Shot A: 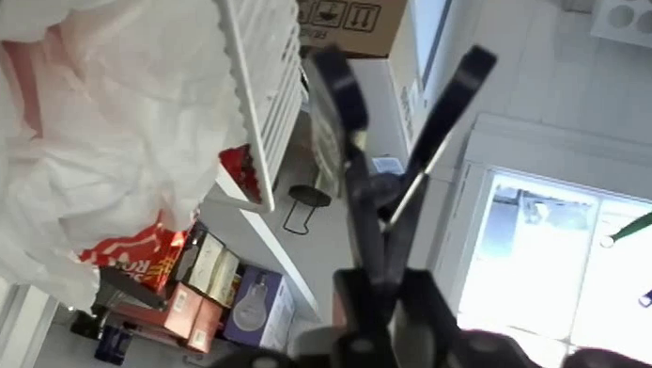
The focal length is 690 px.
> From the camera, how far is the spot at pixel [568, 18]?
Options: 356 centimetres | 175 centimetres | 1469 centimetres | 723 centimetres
175 centimetres
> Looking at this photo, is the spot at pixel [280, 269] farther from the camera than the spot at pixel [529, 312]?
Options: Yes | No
No
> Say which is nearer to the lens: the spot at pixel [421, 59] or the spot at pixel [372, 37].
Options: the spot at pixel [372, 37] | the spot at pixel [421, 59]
the spot at pixel [372, 37]
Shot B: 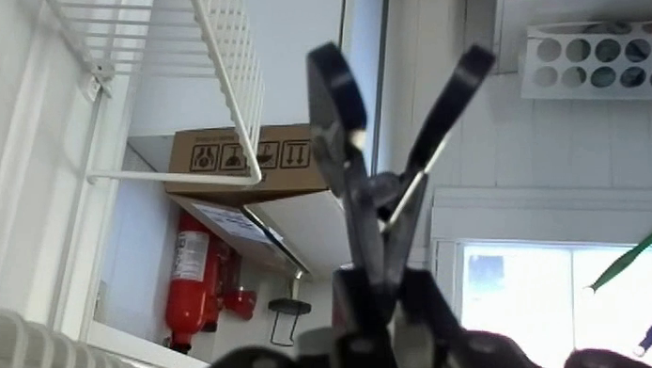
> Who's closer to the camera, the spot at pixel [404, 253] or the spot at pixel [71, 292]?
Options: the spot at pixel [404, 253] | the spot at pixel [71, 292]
the spot at pixel [404, 253]
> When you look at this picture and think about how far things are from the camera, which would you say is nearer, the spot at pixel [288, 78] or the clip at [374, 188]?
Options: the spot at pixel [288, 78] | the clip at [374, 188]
the clip at [374, 188]
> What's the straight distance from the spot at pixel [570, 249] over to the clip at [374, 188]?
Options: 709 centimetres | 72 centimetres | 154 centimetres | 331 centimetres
154 centimetres
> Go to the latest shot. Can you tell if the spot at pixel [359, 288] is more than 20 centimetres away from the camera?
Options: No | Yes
No
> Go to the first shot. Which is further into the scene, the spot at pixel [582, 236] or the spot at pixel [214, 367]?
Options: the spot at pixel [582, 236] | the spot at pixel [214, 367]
the spot at pixel [582, 236]
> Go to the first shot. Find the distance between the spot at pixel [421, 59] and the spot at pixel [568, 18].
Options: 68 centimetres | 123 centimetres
68 centimetres
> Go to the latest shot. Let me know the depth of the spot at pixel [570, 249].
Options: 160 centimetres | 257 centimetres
160 centimetres
